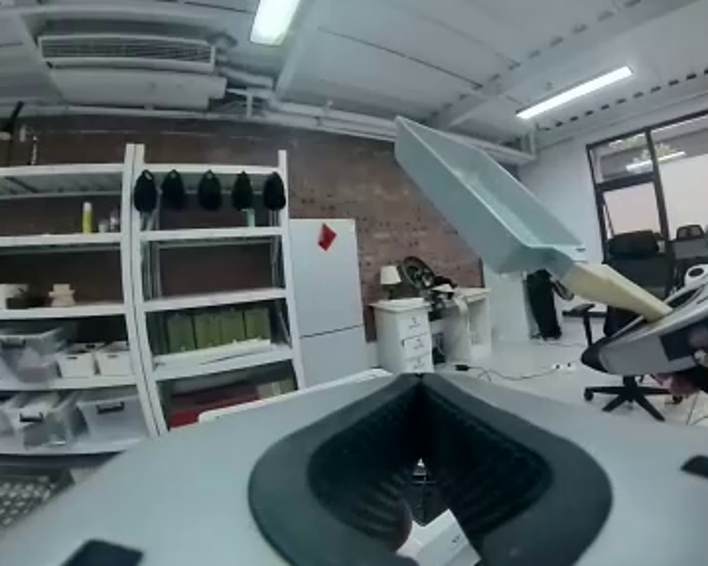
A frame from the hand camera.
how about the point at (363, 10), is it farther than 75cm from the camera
yes
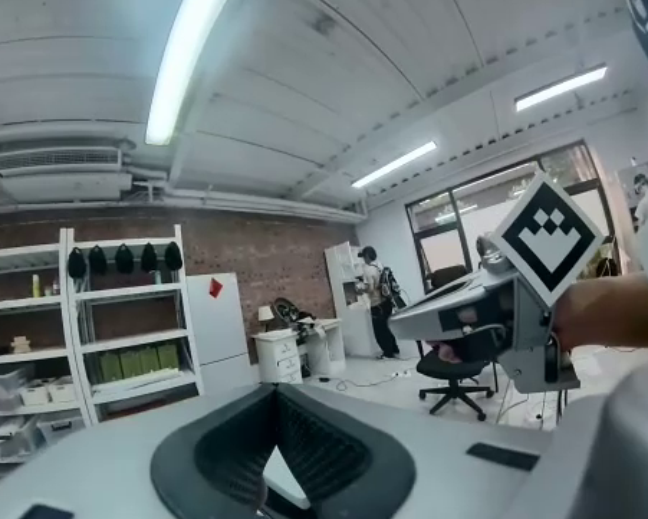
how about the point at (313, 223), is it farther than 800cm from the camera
no
